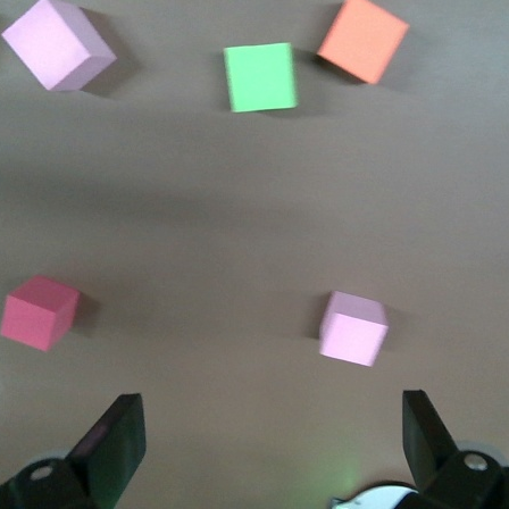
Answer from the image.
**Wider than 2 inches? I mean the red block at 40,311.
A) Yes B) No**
A) Yes

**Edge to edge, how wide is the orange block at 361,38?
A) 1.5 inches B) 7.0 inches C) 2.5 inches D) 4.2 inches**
C) 2.5 inches

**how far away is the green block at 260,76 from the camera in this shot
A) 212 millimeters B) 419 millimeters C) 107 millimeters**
B) 419 millimeters

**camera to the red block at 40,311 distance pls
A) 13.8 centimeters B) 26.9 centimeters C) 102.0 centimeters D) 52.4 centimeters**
D) 52.4 centimeters

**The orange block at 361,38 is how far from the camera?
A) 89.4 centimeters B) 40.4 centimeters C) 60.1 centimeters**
B) 40.4 centimeters

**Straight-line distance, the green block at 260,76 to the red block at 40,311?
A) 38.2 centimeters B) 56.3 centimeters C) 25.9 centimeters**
A) 38.2 centimeters

